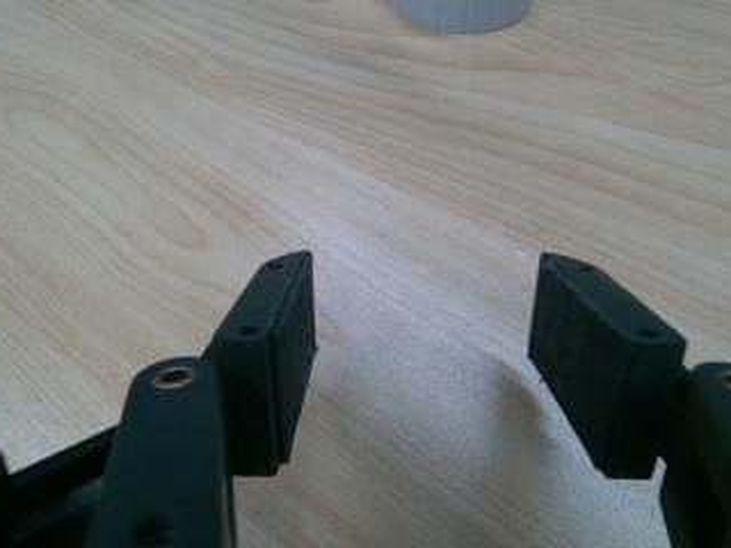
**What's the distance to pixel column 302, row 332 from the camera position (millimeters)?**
I'd say 88 millimeters.

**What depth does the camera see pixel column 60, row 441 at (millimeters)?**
Somewhere near 110 millimeters.

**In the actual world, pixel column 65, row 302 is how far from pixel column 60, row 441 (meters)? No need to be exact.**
That's roughly 0.04 meters.

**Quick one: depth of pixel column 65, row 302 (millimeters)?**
It's 131 millimeters away.

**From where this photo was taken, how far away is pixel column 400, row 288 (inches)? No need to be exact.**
It's about 5 inches away.

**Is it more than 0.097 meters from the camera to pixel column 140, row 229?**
yes

